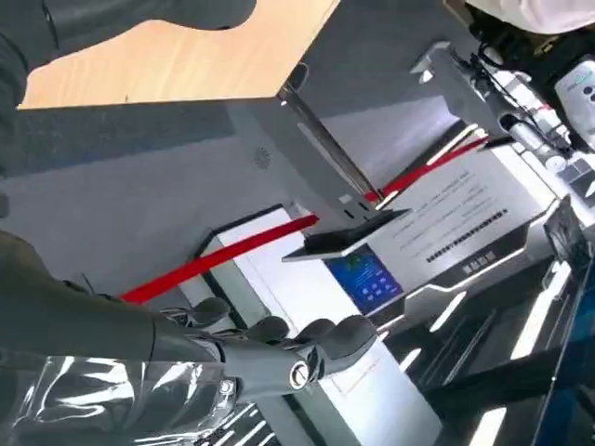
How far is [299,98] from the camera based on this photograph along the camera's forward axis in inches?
97.48

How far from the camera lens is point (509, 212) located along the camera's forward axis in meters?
6.132

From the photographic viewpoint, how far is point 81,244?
7.961 feet

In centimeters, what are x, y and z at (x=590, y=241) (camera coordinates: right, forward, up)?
(353.6, 497.5, -22.0)

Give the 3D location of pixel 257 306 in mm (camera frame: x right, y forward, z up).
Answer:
(-353, 3448, -717)

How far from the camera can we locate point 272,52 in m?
0.668

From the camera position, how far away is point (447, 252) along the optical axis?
21.857ft

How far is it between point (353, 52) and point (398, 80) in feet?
3.010

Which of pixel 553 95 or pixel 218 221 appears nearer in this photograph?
pixel 553 95

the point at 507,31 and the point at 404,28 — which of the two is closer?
the point at 507,31

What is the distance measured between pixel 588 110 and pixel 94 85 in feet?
6.428

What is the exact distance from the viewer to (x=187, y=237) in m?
3.463

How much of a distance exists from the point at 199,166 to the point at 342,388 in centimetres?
207.0

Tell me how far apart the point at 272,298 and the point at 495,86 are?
230.2 centimetres

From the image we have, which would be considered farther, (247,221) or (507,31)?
(247,221)

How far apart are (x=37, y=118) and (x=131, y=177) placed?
706mm

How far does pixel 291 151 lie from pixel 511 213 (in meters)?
5.553

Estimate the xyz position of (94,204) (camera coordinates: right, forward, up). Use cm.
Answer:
(-111.3, 214.5, 9.9)

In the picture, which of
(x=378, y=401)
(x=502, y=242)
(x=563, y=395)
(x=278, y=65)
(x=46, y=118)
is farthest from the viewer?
(x=502, y=242)

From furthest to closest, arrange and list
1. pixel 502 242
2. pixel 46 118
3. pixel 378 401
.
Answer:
pixel 502 242, pixel 378 401, pixel 46 118

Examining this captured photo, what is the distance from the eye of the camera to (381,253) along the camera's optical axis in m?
7.251

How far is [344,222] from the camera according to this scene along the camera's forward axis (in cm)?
149.5

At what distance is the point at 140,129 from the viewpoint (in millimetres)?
1839
